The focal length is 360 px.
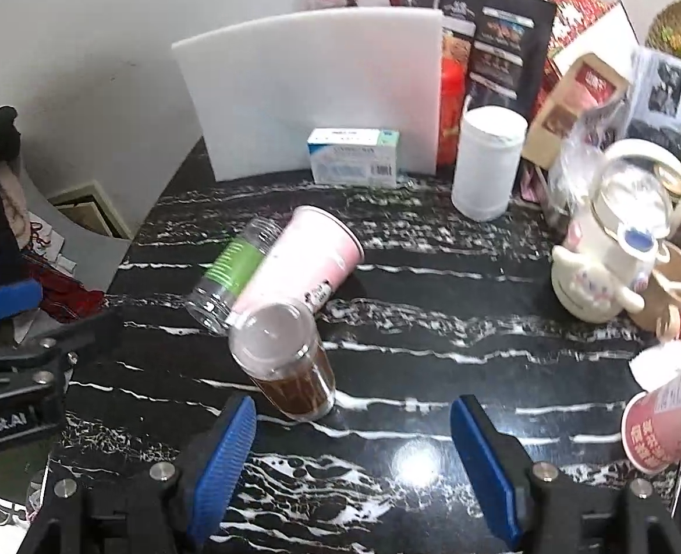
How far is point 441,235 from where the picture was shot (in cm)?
43.0

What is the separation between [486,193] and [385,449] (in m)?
0.32

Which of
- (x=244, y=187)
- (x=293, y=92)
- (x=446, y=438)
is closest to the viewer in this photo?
(x=446, y=438)

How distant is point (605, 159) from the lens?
0.23 meters

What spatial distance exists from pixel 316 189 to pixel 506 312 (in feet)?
1.02

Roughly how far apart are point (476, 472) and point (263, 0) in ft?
2.34

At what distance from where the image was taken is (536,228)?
42.3 centimetres

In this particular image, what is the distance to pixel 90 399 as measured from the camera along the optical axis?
34.0cm

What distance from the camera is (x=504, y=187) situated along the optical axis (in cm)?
40.3

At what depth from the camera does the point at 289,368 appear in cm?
22.2

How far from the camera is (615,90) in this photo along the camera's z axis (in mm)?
334

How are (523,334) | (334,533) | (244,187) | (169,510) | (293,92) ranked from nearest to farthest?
(169,510) → (334,533) → (523,334) → (293,92) → (244,187)

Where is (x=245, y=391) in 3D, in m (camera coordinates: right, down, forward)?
(-0.095, 0.112, 0.333)

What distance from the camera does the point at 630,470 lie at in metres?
0.22

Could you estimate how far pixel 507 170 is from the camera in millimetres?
382

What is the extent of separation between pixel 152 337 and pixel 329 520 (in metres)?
0.29

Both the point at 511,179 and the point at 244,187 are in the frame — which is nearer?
the point at 511,179

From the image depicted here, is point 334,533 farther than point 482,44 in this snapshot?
No

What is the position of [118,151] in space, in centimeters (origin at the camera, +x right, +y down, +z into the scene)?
(-59.4, -34.5, 78.5)

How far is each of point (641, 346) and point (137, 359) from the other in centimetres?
59.3

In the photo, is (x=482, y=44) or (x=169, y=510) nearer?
(x=169, y=510)

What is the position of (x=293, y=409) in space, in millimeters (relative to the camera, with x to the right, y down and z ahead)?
(-39, 108, 278)

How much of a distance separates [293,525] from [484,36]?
60.6cm
